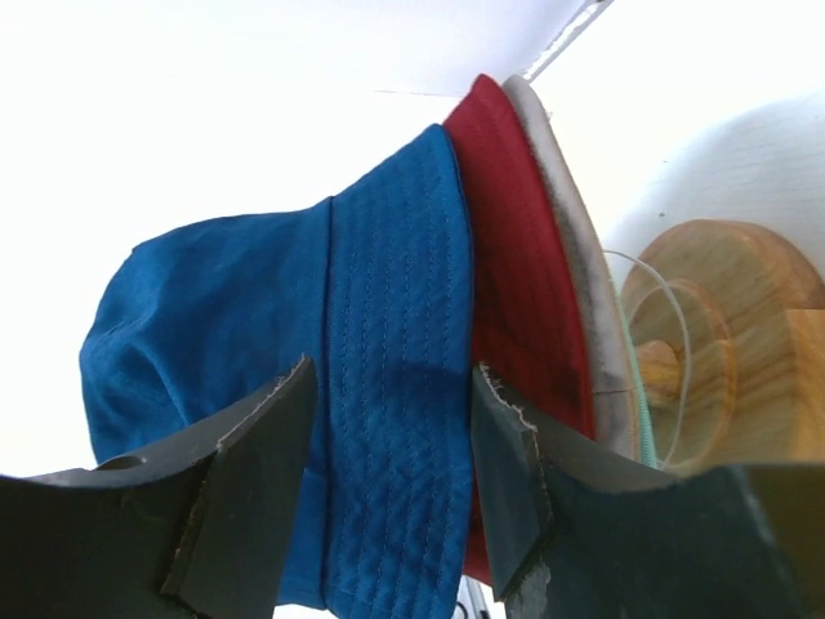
Input: To hide the part of the wooden stand @ (749, 293), which half of the photo should you cover, the left or right? Return JSON.
Output: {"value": "right"}
Input: Suppose someone pokes the wooden stand @ (749, 293) so it slides right in the picture; does it go away from the centre or toward the centre of the frame? Return JSON.
Output: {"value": "away from the centre"}
